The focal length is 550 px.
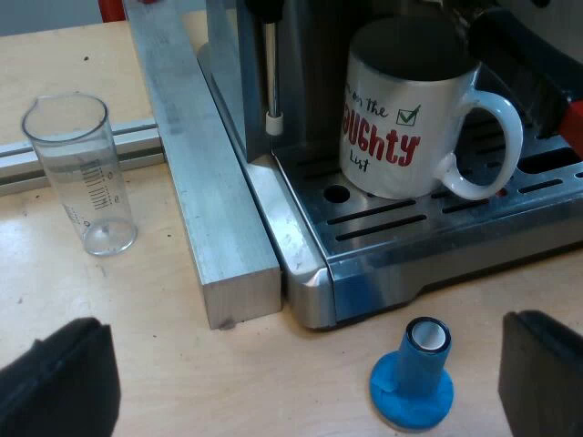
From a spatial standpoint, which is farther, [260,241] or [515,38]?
[260,241]

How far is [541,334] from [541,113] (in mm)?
166

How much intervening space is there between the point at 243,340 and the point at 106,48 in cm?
40.9

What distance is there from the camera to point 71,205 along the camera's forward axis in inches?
14.92

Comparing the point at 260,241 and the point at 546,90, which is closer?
the point at 546,90

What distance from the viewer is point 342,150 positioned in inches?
15.33

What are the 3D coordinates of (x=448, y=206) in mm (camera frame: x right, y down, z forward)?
(103, -18, 382)

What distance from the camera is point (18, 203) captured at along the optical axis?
0.458m

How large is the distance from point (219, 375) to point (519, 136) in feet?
0.772

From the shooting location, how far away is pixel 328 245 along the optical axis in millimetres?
355

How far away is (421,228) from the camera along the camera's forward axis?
1.209 feet

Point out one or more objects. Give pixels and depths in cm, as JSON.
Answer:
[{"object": "brushed-steel espresso machine", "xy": [305, 273], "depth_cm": 34.6}, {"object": "printed scale", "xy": [98, 189], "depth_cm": 37.2}, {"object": "square aluminium bar", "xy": [214, 228], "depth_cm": 37.4}, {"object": "pale wooden tabletop", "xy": [164, 300], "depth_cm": 39.5}]

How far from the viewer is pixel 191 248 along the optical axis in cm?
36.7

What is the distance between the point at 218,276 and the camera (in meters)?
0.346

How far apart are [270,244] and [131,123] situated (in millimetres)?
203

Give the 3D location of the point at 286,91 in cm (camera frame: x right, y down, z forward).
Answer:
(-0.9, -9.8, 38.3)

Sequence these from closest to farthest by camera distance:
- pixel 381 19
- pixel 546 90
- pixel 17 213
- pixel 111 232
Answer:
pixel 546 90, pixel 381 19, pixel 111 232, pixel 17 213

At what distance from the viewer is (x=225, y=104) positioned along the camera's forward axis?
0.463m
